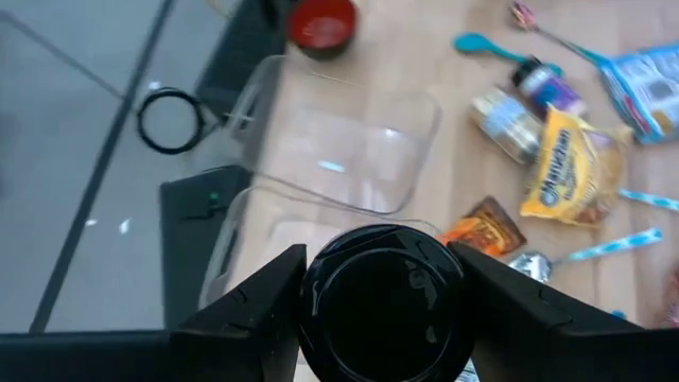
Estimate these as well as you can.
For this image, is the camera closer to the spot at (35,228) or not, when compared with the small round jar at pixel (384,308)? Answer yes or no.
no

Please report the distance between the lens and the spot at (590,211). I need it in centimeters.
44.3 cm

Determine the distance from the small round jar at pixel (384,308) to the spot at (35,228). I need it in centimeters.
196.7 cm

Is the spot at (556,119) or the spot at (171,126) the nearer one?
the spot at (556,119)

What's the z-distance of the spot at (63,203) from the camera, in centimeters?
151.6 cm

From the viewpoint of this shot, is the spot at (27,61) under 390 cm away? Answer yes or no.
yes

